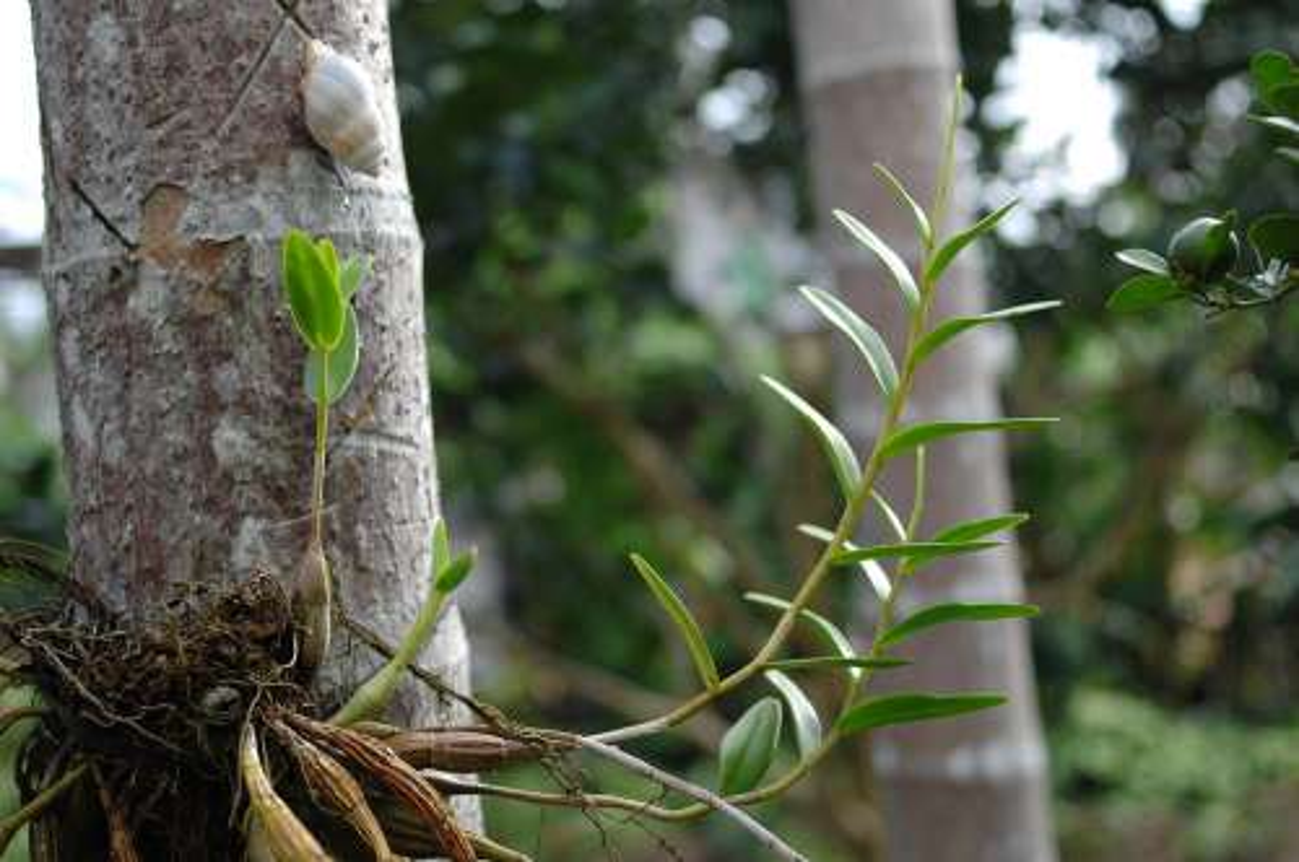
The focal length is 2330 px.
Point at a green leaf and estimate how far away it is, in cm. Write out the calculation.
Pixel: (954, 429)
Edge pixels: (882, 447), (1053, 419)
Size in pixels = sqrt((1053 - 882)^2 + (447 - 419)^2) = 173 px
Real size: about 5.2 cm
Depth = focal length * real size / size in pixels = 2330 * 5.2 / 173 = 70.0 cm
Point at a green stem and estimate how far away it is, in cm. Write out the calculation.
Pixel: (320, 455)
Edge pixels: (315, 546), (326, 357)
Size in pixels = sqrt((326 - 315)^2 + (546 - 357)^2) = 189 px
Real size: about 5.4 cm
Depth = focal length * real size / size in pixels = 2330 * 5.4 / 189 = 66.6 cm
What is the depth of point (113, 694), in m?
0.677
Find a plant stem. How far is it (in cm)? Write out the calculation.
Pixel: (824, 554)
Edge pixels: (622, 741), (928, 284)
Size in pixels = sqrt((928 - 622)^2 + (741 - 284)^2) = 550 px
Real size: about 16.8 cm
Depth = focal length * real size / size in pixels = 2330 * 16.8 / 550 = 71.2 cm
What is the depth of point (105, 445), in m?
0.706
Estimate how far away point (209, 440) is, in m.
0.693
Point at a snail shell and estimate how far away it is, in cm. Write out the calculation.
Pixel: (341, 107)
Edge pixels: (313, 40), (372, 175)
Size in pixels = sqrt((372 - 313)^2 + (175 - 40)^2) = 147 px
Real size: about 4.4 cm
Depth = focal length * real size / size in pixels = 2330 * 4.4 / 147 = 69.7 cm
